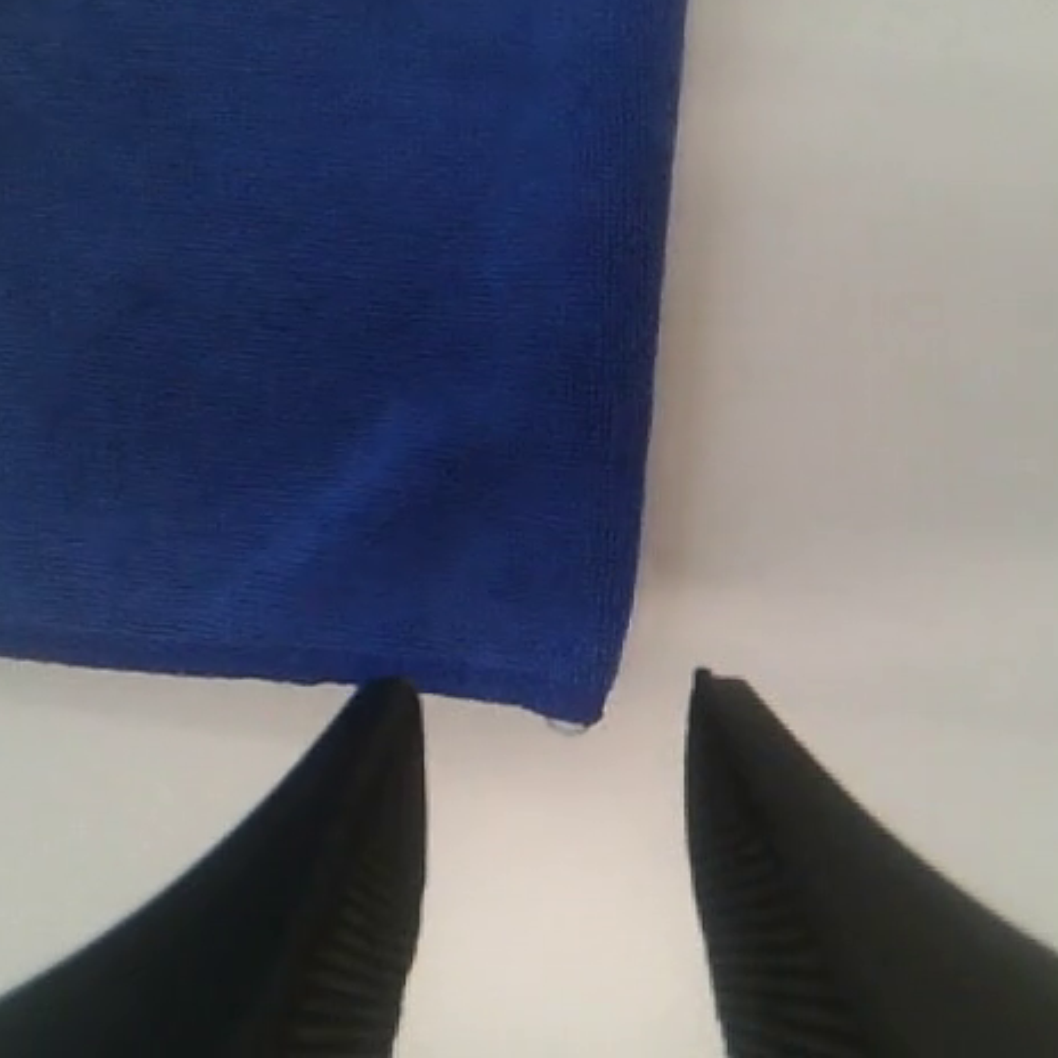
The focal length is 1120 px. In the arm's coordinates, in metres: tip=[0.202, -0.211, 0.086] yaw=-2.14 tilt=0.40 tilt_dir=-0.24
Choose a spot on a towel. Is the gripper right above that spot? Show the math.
Towel: pixel (249, 308)
Spot straight below the gripper: (598, 669)
Error right in the image ≈ -0.060 m
Error up in the image ≈ 0.059 m
Image right, in the arm's axes = (cos(yaw), sin(yaw)) = (cos(-2.14), sin(-2.14)) = (-0.539, -0.842)
Image up, in the arm's axes = (-sin(yaw), cos(yaw)) = (0.842, -0.539)
Move = error right · image right + error up · image up = -0.060 · (-0.539, -0.842) + 0.059 · (0.842, -0.539) = (0.082, 0.019) m
New position = tip + move = (0.202, -0.211) + (0.082, 0.019) = (0.284, -0.192) m
Distance to move = √(0.082² + 0.019²) = 0.084 m
Lined up (within 0.02 m)? 0.084 ≥ 0.02, so no
